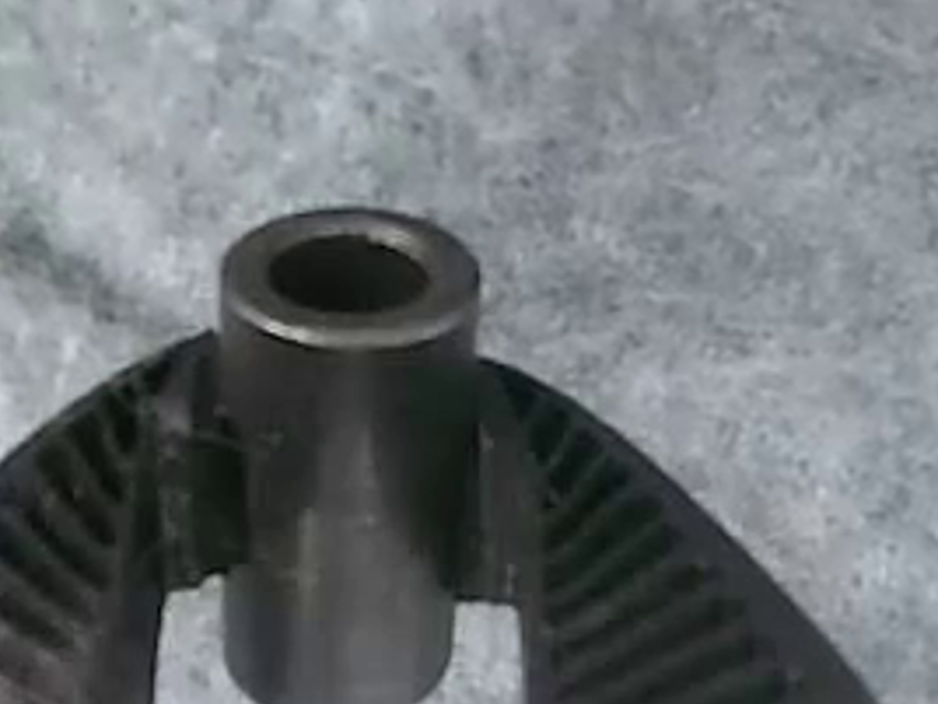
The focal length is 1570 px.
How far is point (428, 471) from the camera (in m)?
0.12
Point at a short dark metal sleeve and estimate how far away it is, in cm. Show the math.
Location: (351, 285)
Endpoints: (246, 467), (467, 467)
Size in the image = 467 - 246 = 221 px
True size ≈ 1.6 cm
Distance from the camera = focal length * true size / size in the image = 1570 * 1.6 / 221 = 11.4 cm
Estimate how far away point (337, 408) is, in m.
0.11
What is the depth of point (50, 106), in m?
0.15
